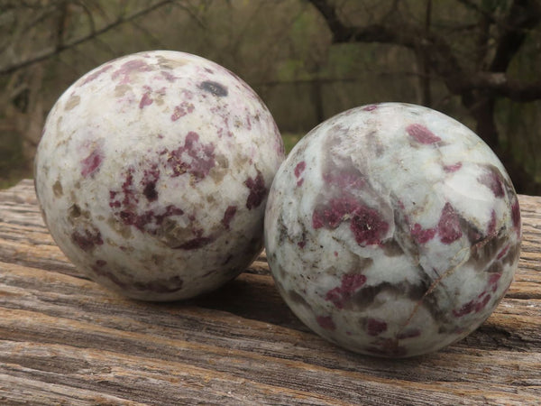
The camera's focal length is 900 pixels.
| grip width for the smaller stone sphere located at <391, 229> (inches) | 2.6 |
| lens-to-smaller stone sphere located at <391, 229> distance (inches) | 8.7 |
